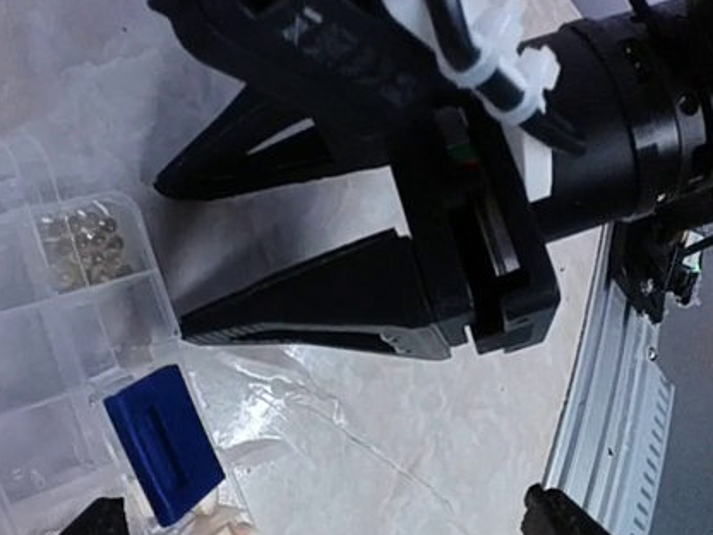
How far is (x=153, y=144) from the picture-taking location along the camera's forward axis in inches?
7.66

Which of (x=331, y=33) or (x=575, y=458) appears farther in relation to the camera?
(x=575, y=458)

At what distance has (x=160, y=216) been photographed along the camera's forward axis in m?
0.19

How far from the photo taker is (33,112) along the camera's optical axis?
16.8 cm

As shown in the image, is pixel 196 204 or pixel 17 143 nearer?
pixel 17 143

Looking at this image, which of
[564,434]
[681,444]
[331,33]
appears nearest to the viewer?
[331,33]

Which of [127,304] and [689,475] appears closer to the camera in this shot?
[127,304]

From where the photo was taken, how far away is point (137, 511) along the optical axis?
6.34 inches

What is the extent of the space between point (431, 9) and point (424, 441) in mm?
198

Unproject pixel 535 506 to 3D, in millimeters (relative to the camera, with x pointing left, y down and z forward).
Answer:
(-30, 40, 92)

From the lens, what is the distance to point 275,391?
20.4 centimetres

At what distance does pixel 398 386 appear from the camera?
24.0 cm

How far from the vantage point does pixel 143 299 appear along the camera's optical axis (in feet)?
0.59

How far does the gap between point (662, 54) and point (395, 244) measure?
8.3cm

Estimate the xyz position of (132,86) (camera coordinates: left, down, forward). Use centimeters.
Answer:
(7.7, -6.2, 19.4)

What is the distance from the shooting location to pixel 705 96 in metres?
0.13

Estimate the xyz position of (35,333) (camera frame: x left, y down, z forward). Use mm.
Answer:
(92, 20, 156)

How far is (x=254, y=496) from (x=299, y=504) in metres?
0.02

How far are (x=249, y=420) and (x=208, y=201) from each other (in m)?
0.07

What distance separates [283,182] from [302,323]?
59mm

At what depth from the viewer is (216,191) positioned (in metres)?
0.18

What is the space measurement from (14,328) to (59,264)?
0.078 feet

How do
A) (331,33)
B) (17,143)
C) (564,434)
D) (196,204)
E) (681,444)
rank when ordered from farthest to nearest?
(681,444), (564,434), (196,204), (17,143), (331,33)
